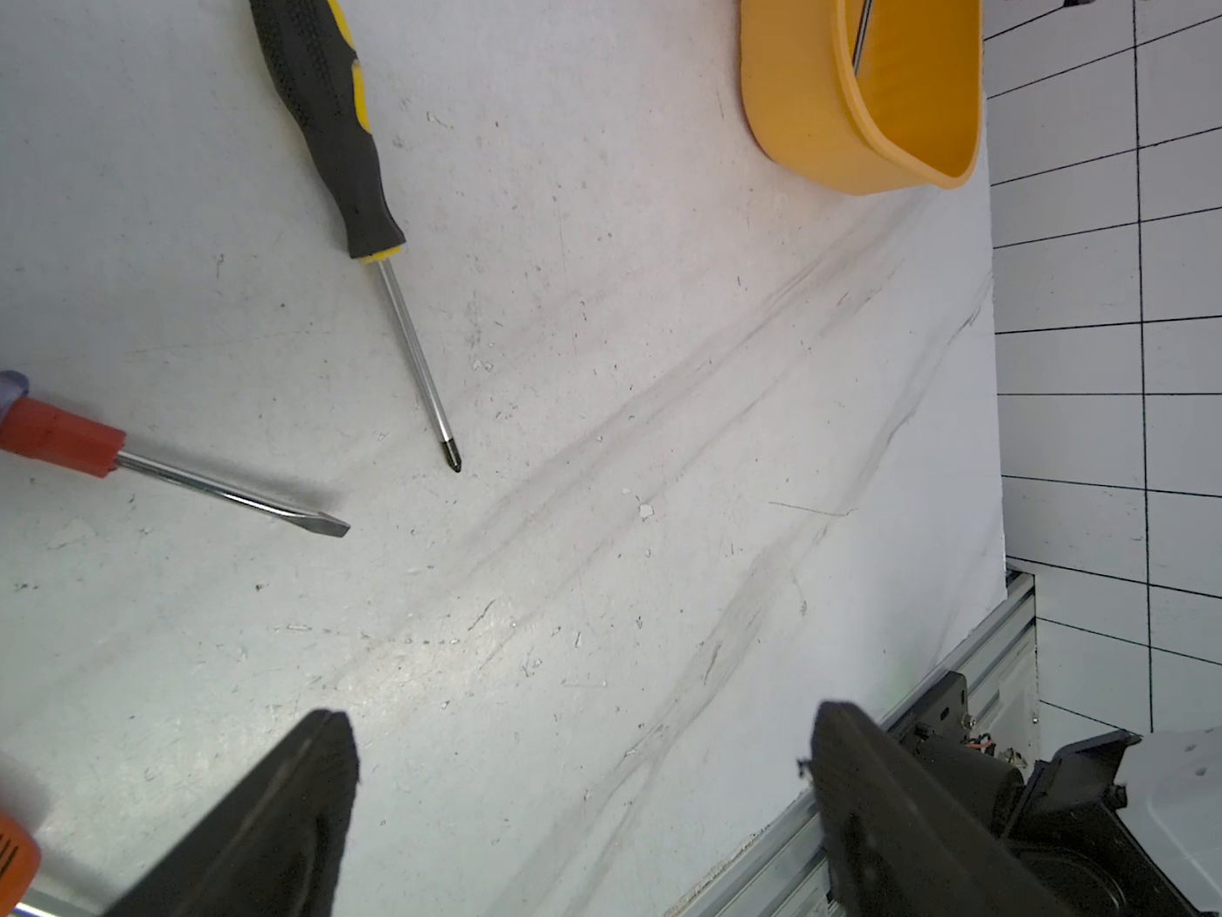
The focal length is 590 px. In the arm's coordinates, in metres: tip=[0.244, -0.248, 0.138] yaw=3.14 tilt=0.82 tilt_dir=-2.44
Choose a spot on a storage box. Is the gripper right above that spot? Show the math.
Storage box: at (788, 78)
Going straight down, the gripper lands at: (324, 569)
Offset right in the image ≈ 0.204 m
Offset up in the image ≈ 0.196 m
Image right, in the arm's axes = (cos(yaw), sin(yaw)) = (cos(3.14), sin(3.14)) = (-1.000, 0.002)
Image up, in the arm's axes = (-sin(yaw), cos(yaw)) = (-0.002, -1.000)
Move = offset right × image right + offset up × image up = 0.204 × (-1.000, 0.002) + 0.196 × (-0.002, -1.000) = (-0.204, -0.196) m
Goal = tip + move = (0.244, -0.248) + (-0.204, -0.196) = (0.040, -0.444) m
Length of the move = √((-0.204)² + (-0.196)²) = 0.283 m
Lined up (within 0.02 m)? 0.283 ≥ 0.02, so no
